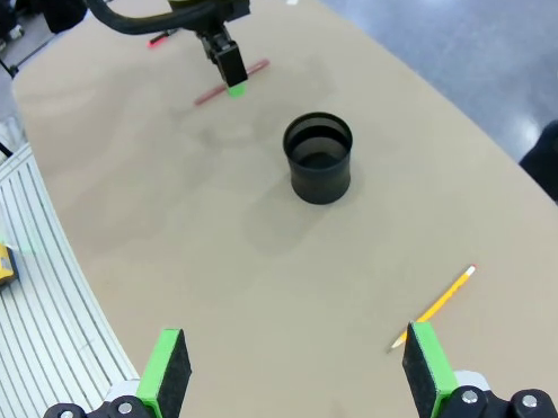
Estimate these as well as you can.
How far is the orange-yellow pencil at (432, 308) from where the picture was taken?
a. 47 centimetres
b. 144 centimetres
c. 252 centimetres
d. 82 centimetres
a

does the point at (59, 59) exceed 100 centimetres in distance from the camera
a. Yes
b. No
b

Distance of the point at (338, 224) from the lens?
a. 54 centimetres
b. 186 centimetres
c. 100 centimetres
a

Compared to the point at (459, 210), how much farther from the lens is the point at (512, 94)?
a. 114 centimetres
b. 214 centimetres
a

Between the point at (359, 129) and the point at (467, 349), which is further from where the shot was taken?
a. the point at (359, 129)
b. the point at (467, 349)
a

